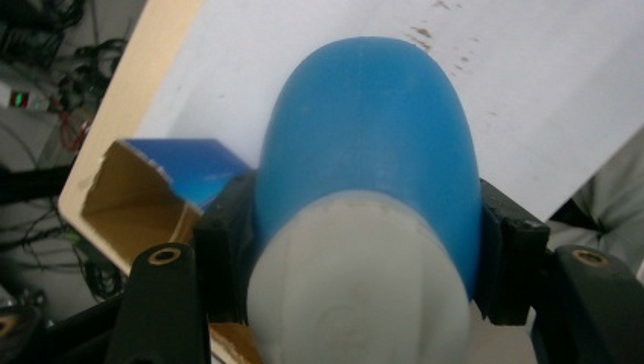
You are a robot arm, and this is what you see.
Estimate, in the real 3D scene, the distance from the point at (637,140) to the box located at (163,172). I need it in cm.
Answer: 57.4 centimetres.
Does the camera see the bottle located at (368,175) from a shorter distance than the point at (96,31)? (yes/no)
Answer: Yes.
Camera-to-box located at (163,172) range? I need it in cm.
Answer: 30.3 centimetres.
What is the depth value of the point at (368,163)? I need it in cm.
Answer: 7.5 centimetres.
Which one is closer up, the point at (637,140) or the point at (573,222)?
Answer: The point at (637,140).
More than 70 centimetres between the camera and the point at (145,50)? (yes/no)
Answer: No.
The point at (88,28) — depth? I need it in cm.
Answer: 125.7 centimetres.
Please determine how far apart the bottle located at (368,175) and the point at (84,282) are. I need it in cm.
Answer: 181.3 centimetres.
